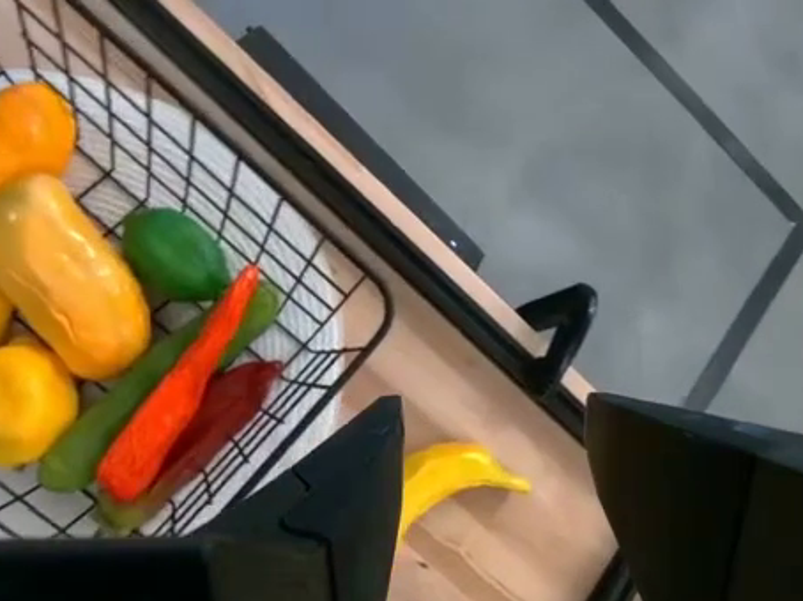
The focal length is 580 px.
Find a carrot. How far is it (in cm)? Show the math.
Location: (186, 384)
Edges: (112, 497), (250, 266)
Apparent size = √((250 − 112)² + (497 − 266)²) = 269 px
Real size ≈ 14.7 cm
Depth = focal length × real size ÷ apparent size = 580 × 14.7 ÷ 269 = 31.7 cm
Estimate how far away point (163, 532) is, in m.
0.350
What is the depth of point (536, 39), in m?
1.627
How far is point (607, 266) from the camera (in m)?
1.567
